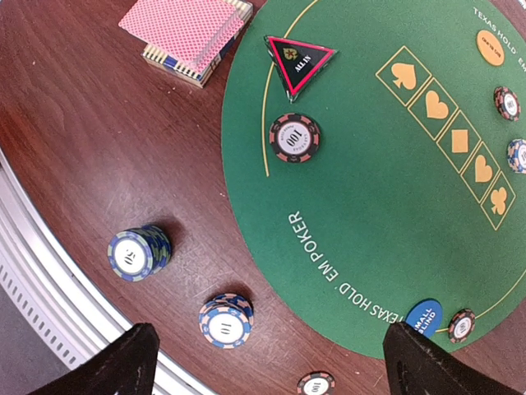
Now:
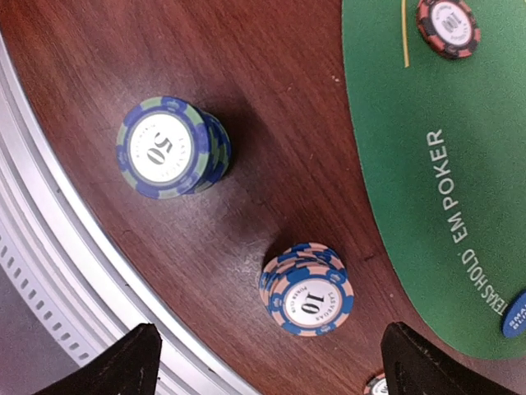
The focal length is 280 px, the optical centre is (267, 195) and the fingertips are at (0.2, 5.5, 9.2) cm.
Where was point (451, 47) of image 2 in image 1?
[293, 157]
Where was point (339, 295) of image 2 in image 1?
[240, 322]
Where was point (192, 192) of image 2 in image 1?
[152, 273]
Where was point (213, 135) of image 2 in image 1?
[153, 247]
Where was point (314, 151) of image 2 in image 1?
[216, 240]
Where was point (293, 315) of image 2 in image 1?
[216, 336]
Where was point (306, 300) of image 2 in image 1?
[221, 326]
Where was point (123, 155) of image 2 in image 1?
[112, 260]
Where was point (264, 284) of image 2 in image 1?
[199, 320]
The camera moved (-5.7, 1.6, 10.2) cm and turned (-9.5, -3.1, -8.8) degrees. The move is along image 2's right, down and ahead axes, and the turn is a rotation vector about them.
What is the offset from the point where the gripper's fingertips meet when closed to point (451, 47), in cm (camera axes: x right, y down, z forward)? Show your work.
Match in image 1: (293, 157)
Lens distortion: too large to triangulate
Depth by eye: about 11.0 cm
Right of the camera: about 9.7 cm
Down from the camera: about -7.8 cm
From the fingertips = (right, down, depth) - fingertips = (9.7, -7.8, 11.0) - (0.2, 5.5, 9.2) = (9.5, -13.3, 1.8) cm
If I closed now, would that point be between the fingertips? no
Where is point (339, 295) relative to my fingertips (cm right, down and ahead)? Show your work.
Match in image 1: (240, 322)
Lens distortion: too large to triangulate
Depth by eye: about 12.2 cm
Right of the camera: about 3.4 cm
Down from the camera: about 4.6 cm
From the fingertips = (right, down, depth) - fingertips = (3.4, 4.6, 12.2) - (0.2, 5.5, 9.2) = (3.2, -0.9, 3.0) cm
If I closed now, would that point be between the fingertips? no
